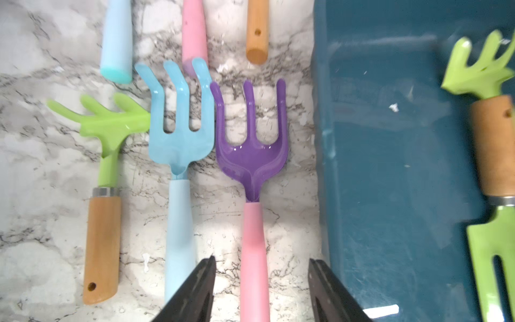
1. Relative to the gripper, how far over to the left or right is the green hand fork at x=110, y=125?
[1] right: 147 millimeters
[2] left: 147 millimeters
2
2. Give the along-axis distance from the fingertip plane to the green hand fork at x=110, y=125.
[1] 53 millimeters
[2] 111 millimeters
[3] 12 millimeters
[4] 25 millimeters
2
